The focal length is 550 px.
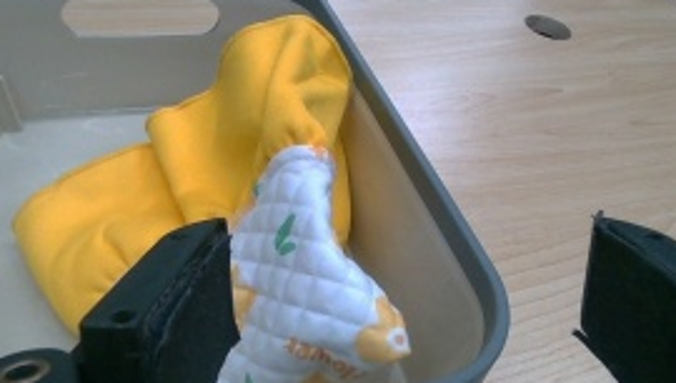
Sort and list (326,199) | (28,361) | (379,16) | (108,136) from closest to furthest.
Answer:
(28,361) < (326,199) < (108,136) < (379,16)

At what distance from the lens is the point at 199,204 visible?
237 millimetres

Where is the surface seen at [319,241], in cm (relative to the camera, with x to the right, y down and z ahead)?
(-0.6, 1.7, 18.6)

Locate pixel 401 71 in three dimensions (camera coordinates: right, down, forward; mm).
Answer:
(52, -97, 445)

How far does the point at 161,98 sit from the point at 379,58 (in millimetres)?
186

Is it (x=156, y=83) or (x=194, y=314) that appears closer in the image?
(x=194, y=314)

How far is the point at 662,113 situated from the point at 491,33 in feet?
0.548

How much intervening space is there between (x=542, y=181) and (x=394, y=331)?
234mm

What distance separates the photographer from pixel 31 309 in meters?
0.244

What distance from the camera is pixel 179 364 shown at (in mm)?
74

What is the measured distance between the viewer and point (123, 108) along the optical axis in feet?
1.135

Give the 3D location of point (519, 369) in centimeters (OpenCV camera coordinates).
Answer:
(9.0, 8.8, 26.1)

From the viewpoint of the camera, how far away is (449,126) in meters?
0.400

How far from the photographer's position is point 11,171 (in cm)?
30.0

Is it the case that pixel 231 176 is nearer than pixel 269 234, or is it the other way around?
pixel 269 234

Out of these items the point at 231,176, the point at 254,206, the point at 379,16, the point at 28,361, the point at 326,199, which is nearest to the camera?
the point at 28,361

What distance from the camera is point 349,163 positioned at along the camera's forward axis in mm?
278

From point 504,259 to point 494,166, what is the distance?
0.275ft

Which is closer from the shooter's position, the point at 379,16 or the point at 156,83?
the point at 156,83

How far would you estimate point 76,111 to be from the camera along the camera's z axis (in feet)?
1.101

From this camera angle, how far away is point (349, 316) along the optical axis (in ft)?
0.581

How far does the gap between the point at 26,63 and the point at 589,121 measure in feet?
1.301

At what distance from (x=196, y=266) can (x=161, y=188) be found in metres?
0.185
